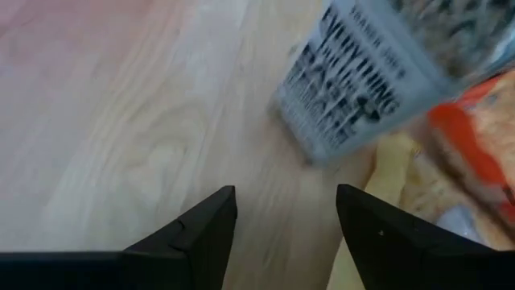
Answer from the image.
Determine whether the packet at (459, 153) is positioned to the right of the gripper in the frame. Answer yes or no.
Yes
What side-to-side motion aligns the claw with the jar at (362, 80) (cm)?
Right by 2.1 cm
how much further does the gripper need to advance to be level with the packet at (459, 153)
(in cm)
2.9 cm
